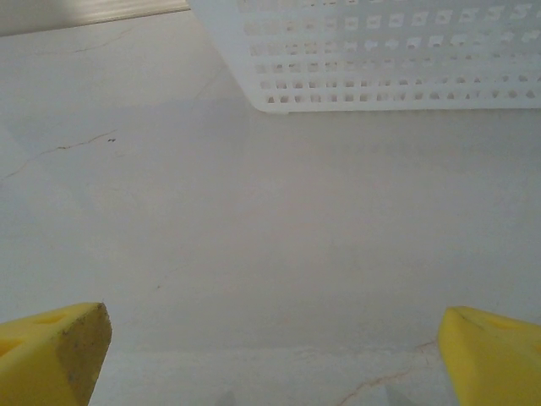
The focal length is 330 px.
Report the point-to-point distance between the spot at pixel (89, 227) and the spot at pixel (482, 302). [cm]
21.6
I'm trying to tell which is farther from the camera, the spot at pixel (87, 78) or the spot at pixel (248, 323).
spot at pixel (87, 78)
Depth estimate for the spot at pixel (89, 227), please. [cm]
20.5
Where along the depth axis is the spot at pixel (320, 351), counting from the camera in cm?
14.3
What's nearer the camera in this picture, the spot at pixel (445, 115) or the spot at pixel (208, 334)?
spot at pixel (208, 334)
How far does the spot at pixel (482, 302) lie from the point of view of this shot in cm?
14.6
